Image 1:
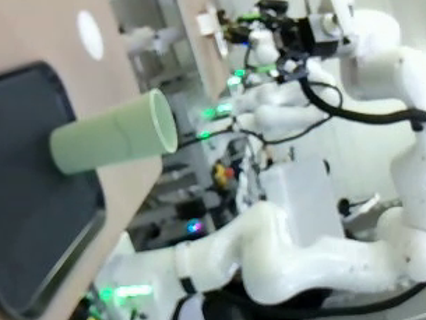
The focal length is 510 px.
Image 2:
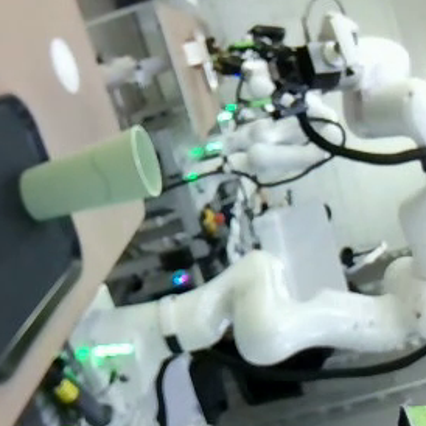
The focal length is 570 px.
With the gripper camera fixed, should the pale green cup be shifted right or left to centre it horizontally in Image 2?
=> right
